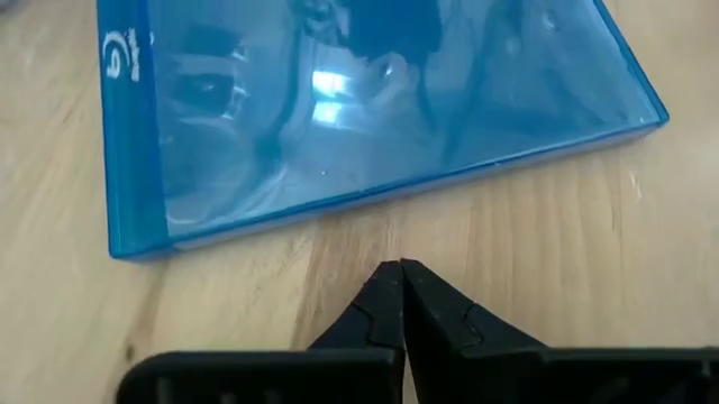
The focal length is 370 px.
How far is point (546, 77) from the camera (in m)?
0.118
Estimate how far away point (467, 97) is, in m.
0.117
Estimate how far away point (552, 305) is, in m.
0.104
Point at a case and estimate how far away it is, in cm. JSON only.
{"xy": [298, 108], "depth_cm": 12.0}
